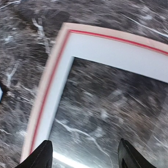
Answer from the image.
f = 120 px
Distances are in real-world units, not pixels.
Checking: how far is the spot at pixel (96, 156) from the spot at pixel (60, 105)? 118 millimetres
What depth does the camera see the white mat at (125, 56) at? 215 millimetres
How far off is the spot at pixel (157, 58) from whoever took this picture? 200 millimetres
Could you estimate how far the spot at pixel (60, 105) is from the camera? 230 millimetres
Estimate the camera's range to the spot at pixel (23, 113). 246 millimetres
Need depth of the spot at pixel (96, 156) from the camera. 200 millimetres
Looking at this photo, what's the depth of the spot at pixel (142, 30)? 217 millimetres
